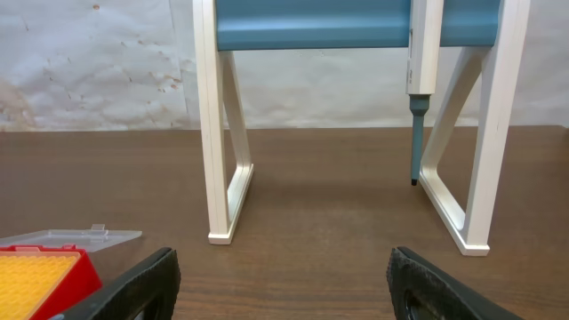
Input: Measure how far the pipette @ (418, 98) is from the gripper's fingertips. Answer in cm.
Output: 22.1
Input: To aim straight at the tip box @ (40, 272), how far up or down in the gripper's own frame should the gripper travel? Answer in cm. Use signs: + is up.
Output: -12.7
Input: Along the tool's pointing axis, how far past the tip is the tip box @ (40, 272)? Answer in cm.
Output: 9.6
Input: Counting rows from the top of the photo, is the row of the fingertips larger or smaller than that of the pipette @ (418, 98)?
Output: larger
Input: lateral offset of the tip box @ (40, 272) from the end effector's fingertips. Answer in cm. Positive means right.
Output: -21.0
